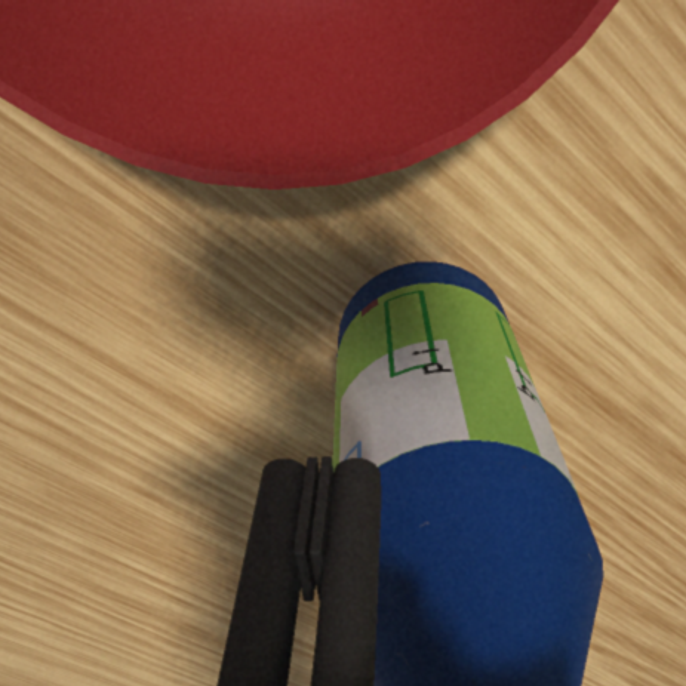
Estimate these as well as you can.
Input: How far am I from the bottle, measured at the fingertips (millimetres)? Leave out the unit.
Output: 25
Input: How far am I from the surface at (27,505), measured at the fingertips (millimetres)? Leave out the unit.
Output: 179
Input: How far am I from the surface at (218,156), measured at the fingertips (millimetres)? Leave out the unit.
Output: 72
Input: How far am I from the surface at (193,31), measured at the fingertips (millimetres)? Leave out the unit.
Output: 105
